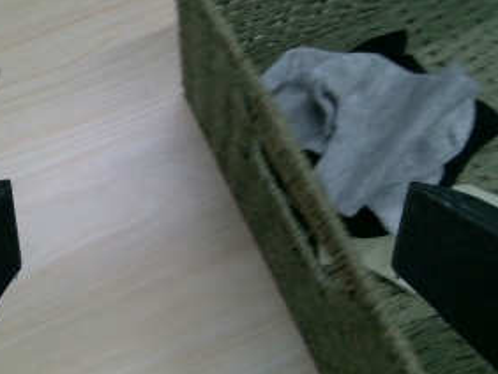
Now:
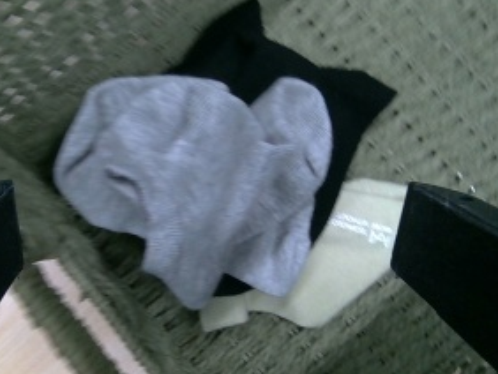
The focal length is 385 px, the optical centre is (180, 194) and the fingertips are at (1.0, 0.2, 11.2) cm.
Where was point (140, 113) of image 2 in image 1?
[330, 68]
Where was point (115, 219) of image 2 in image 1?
[297, 134]
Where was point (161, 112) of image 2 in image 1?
[350, 69]
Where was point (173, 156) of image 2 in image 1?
[351, 102]
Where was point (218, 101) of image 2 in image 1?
[393, 73]
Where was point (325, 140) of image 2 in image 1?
[467, 122]
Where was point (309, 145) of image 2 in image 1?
[454, 123]
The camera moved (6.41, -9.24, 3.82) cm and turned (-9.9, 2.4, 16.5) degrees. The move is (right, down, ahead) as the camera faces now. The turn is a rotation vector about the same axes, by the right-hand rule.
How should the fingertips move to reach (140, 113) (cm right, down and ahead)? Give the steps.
Match in image 1: (330, 68)
Lens distortion: small
With the camera's turn undone = (330, 68) rotated by (9.9, -2.4, -16.5) degrees = (269, -47)
Disparity in y = -47 - 113 = -160 px
Pixels from centre = -47 - 194 = -241 px
Depth = (focal length * move down - pixels from centre * move ahead) / disparity = (385 * (-9.24) - (-241) * 3.82) / (-160) = (-3557.4 - (-920.62)) / (-160) = -2636.78 / (-160) = 16.5 cm
Right of the camera = (x - centre x) * depth / focal length = (140 - 180) * 16.5 / 385 = -1.7 cm
Down from the camera = (y - centre y) * depth / focal length = (113 - 194) * 16.5 / 385 = -3.5 cm
Offset = (right, down, depth) - fingertips = (-1.7, -3.5, 16.5) - (1.0, 0.2, 11.2) = (-2.7, -3.7, 5.3) cm
Between the fingers? no
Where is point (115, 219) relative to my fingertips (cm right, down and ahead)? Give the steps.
Match in image 1: (297, 134)
Lens distortion: small
With the camera's turn undone = (297, 134) rotated by (9.9, -2.4, -16.5) degrees = (253, 35)
Disparity in y = 35 - 219 = -184 px
Pixels from centre = 35 - 194 = -159 px
Depth = (focal length * move down - pixels from centre * move ahead) / disparity = (385 * (-9.24) - (-159) * 3.82) / (-184) = (-3557.4 - (-607.38)) / (-184) = -2950.02 / (-184) = 16.0 cm
Right of the camera = (x - centre x) * depth / focal length = (115 - 180) * 16.0 / 385 = -2.7 cm
Down from the camera = (y - centre y) * depth / focal length = (219 - 194) * 16.0 / 385 = 1.0 cm
Offset = (right, down, depth) - fingertips = (-2.7, 1.0, 16.0) - (1.0, 0.2, 11.2) = (-3.7, 0.8, 4.8) cm
Between the fingers? no
